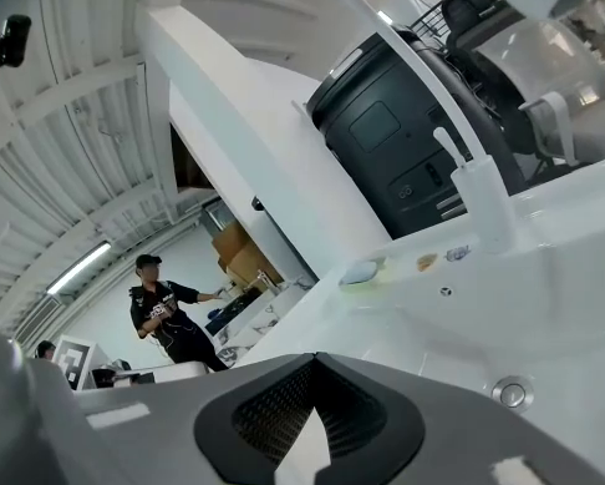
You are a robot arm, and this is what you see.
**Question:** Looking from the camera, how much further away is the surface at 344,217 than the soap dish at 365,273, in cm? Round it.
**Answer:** about 21 centimetres

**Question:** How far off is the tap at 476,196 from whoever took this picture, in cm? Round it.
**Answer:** about 17 centimetres

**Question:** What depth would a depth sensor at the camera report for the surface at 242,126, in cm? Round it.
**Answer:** about 54 centimetres

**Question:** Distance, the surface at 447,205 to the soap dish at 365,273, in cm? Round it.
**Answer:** about 43 centimetres

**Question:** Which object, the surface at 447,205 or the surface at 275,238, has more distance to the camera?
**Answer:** the surface at 275,238

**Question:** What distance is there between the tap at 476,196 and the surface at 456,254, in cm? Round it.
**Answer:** about 10 centimetres

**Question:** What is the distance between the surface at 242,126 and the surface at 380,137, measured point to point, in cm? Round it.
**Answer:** about 44 centimetres

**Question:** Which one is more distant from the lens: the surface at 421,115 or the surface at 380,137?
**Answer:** the surface at 380,137

